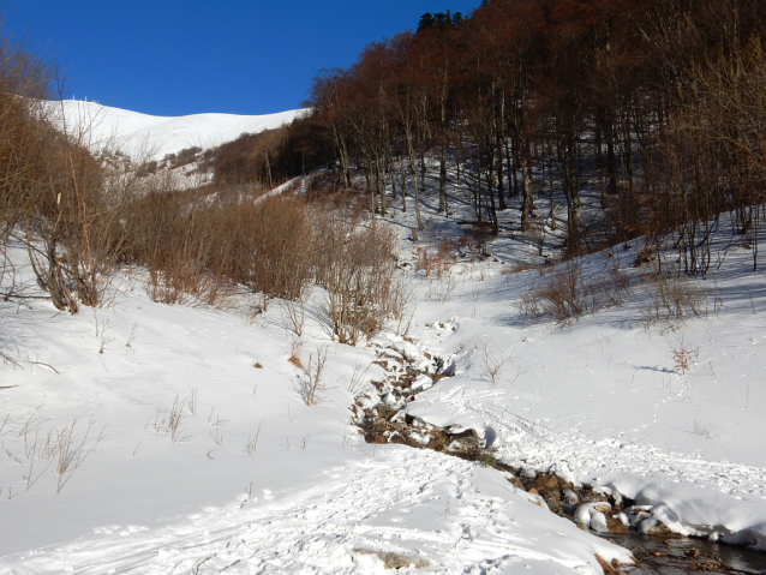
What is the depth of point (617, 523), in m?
5.24
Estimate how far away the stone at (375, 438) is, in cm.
700.0
